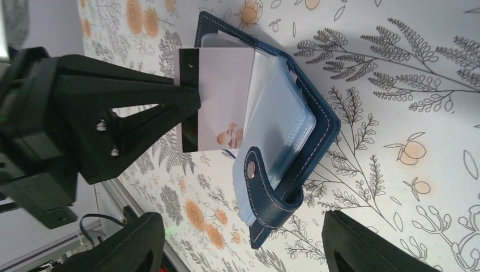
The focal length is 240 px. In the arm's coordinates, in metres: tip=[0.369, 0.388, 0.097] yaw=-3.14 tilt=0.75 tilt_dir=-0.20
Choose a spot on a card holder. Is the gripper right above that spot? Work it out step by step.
Card holder: pixel (275, 203)
Going straight down, the gripper lands at: (282, 199)
Offset right in the image: about -0.002 m
Offset up in the image: about -0.001 m
Image right, in the arm's axes = (cos(yaw), sin(yaw)) = (cos(-3.14), sin(-3.14)) = (-1.000, -0.002)
Image up, in the arm's axes = (-sin(yaw), cos(yaw)) = (0.002, -1.000)
Move = offset right * image right + offset up * image up = -0.002 * (-1.000, -0.002) + (-0.001) * (0.002, -1.000) = (0.002, 0.001) m
Goal = tip + move = (0.369, 0.388) + (0.002, 0.001) = (0.371, 0.389) m
Length of the move = sqrt(0.002^2 + 0.001^2) = 0.002 m
Lined up (within 0.02 m)? 0.002 < 0.02, so yes
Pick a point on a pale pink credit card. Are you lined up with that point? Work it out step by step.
Pale pink credit card: pixel (225, 63)
Going straight down, the gripper lands at: (282, 199)
Offset right in the image: about -0.070 m
Offset up in the image: about 0.060 m
Image right, in the arm's axes = (cos(yaw), sin(yaw)) = (cos(-3.14), sin(-3.14)) = (-1.000, -0.002)
Image up, in the arm's axes = (-sin(yaw), cos(yaw)) = (0.002, -1.000)
Move = offset right * image right + offset up * image up = -0.070 * (-1.000, -0.002) + 0.060 * (0.002, -1.000) = (0.070, -0.060) m
Goal = tip + move = (0.369, 0.388) + (0.070, -0.060) = (0.439, 0.328) m
Length of the move = sqrt(0.070^2 + (-0.060)^2) = 0.092 m
Lined up (within 0.02 m)? 0.092 >= 0.02, so no
